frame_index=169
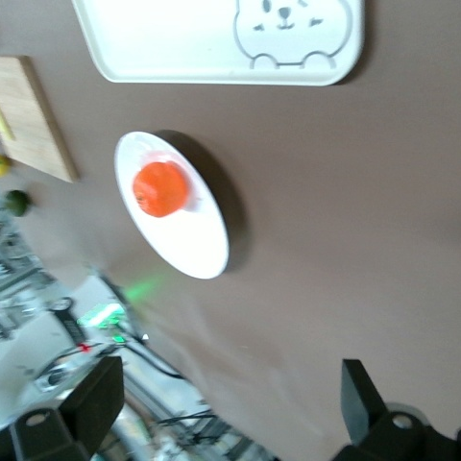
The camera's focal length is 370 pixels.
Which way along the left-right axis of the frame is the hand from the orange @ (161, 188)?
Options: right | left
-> right
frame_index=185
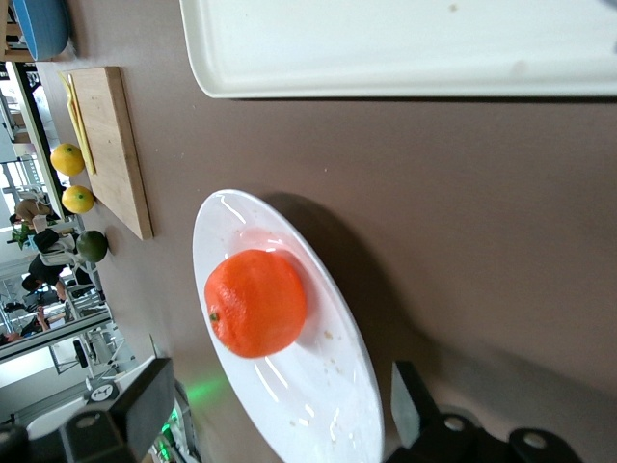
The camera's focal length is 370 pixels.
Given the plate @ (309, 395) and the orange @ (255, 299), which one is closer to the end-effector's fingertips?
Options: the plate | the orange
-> the orange
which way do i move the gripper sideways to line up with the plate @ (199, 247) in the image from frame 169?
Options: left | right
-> left
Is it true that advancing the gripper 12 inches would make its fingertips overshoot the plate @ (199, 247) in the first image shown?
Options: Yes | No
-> No
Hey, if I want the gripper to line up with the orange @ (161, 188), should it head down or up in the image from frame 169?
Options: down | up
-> up
